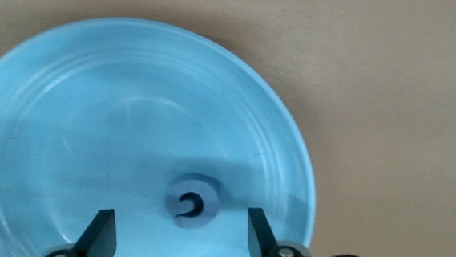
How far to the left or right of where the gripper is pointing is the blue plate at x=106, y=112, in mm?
Looks like 43 millimetres left.
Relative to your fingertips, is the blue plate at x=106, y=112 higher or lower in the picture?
In the picture, the blue plate at x=106, y=112 appears higher than the fingertips.
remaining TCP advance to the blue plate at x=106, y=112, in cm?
About 1.8 centimetres, forward only.
